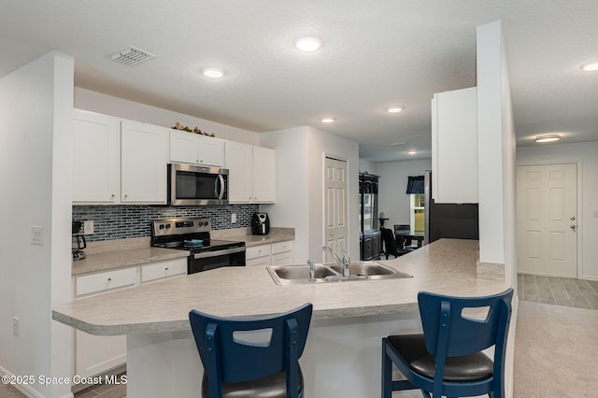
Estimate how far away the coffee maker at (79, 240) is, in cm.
274.8
